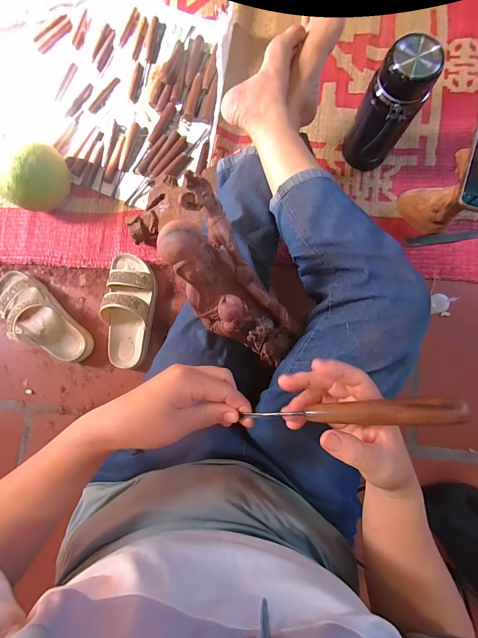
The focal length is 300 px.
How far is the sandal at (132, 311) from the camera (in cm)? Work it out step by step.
Edge pixels: (136, 256), (117, 368)
True span ≈ 22.4 cm
Apparent span = √((136 - 117)² + (368 - 256)²) = 114 px
Distance from the camera = focal length × true span / apparent span = 300 × 22.4 / 114 = 58.9 cm
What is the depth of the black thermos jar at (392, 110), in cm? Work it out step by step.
Edge pixels: (431, 36), (352, 168)
True span ≈ 28.0 cm
Apparent span = √((431 - 352)² + (168 - 36)²) = 154 px
Distance from the camera = focal length × true span / apparent span = 300 × 28.0 / 154 = 54.5 cm
